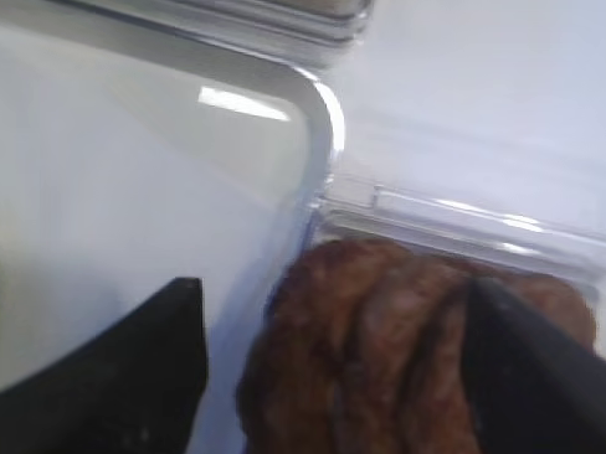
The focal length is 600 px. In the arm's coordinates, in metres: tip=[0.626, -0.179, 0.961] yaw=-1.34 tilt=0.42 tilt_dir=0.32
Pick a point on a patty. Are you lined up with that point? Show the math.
Patty: pixel (293, 367)
Going straight down, the gripper lands at: (342, 286)
Offset right in the image ~ -0.015 m
Offset up in the image ~ -0.025 m
Image right, in the arm's axes = (cos(yaw), sin(yaw)) = (cos(-1.34), sin(-1.34)) = (0.229, -0.973)
Image up, in the arm's axes = (-sin(yaw), cos(yaw)) = (0.973, 0.229)
Move = offset right * image right + offset up * image up = -0.015 * (0.229, -0.973) + (-0.025) * (0.973, 0.229) = (-0.028, 0.009) m
Goal = tip + move = (0.626, -0.179) + (-0.028, 0.009) = (0.598, -0.170) m
Length of the move = sqrt((-0.028)**2 + 0.009**2) = 0.029 m
Lined up (within 0.02 m)? 0.029 >= 0.02, so no
